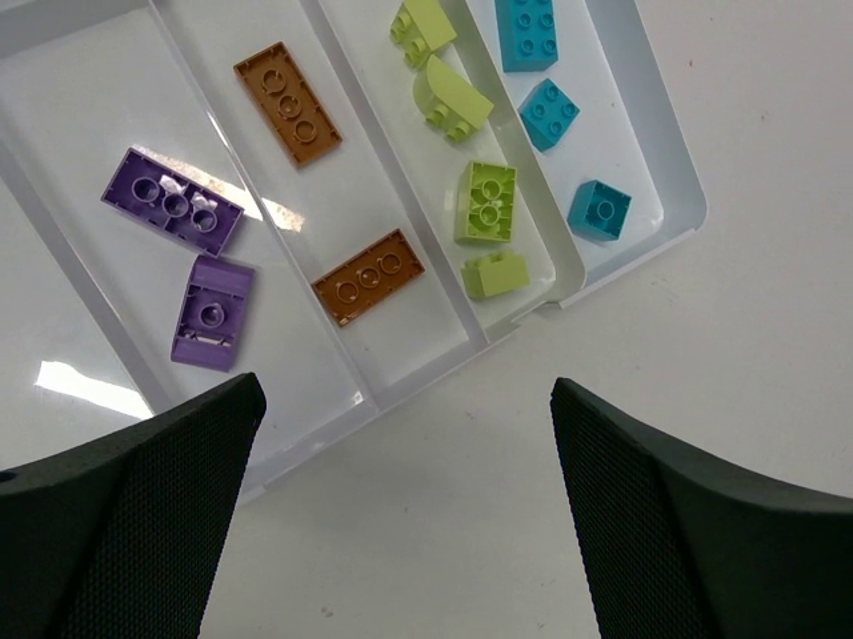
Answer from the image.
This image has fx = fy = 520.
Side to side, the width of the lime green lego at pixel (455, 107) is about 3cm.
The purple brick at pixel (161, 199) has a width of 3cm.
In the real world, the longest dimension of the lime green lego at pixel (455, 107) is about 5cm.
